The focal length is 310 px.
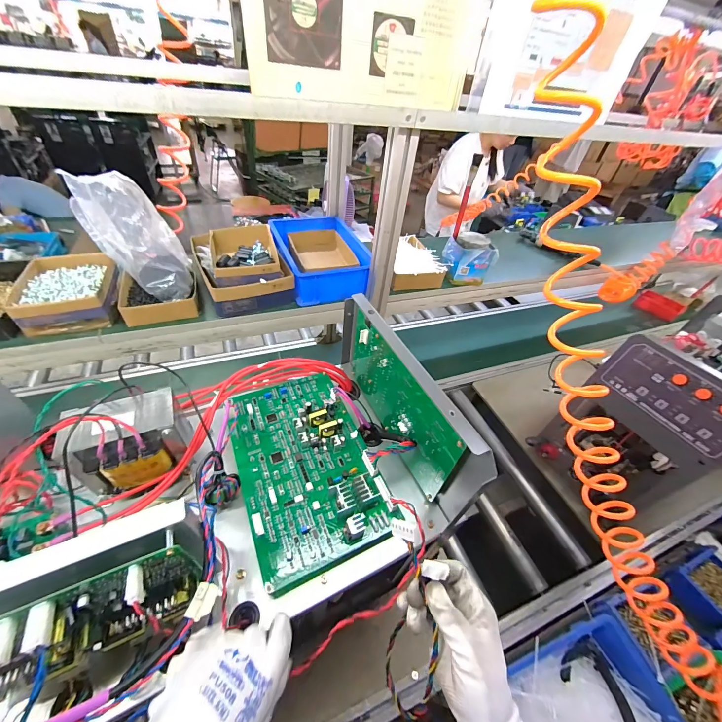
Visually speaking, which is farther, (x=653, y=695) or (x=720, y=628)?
(x=720, y=628)

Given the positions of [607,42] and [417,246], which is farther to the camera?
[417,246]

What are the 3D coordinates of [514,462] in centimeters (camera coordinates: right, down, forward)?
(47.8, 31.8, 97.4)

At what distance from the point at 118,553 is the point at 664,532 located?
1203 mm

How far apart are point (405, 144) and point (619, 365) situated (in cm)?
65.9

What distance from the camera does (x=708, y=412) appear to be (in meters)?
0.592

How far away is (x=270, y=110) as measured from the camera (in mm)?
413

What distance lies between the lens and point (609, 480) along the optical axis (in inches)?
18.44

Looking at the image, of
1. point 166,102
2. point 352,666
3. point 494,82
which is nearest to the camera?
point 166,102

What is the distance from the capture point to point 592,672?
58.1cm

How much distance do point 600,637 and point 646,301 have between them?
5.935 feet

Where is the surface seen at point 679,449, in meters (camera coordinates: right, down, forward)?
(0.670, 0.185, 0.655)

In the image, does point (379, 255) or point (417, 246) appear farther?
point (417, 246)

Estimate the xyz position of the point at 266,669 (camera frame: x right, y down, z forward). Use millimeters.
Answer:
(-74, 240, 243)

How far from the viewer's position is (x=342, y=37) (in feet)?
1.295

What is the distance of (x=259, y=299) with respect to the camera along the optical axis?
68.0cm

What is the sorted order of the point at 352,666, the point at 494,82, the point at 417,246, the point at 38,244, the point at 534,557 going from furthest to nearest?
the point at 38,244 > the point at 534,557 > the point at 417,246 > the point at 352,666 > the point at 494,82

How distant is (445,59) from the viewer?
45.3 centimetres

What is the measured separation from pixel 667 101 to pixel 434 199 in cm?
105.4

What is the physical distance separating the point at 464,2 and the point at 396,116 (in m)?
0.149

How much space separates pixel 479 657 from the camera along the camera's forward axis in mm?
273

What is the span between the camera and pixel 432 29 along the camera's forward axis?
16.67 inches

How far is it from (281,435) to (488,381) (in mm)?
941
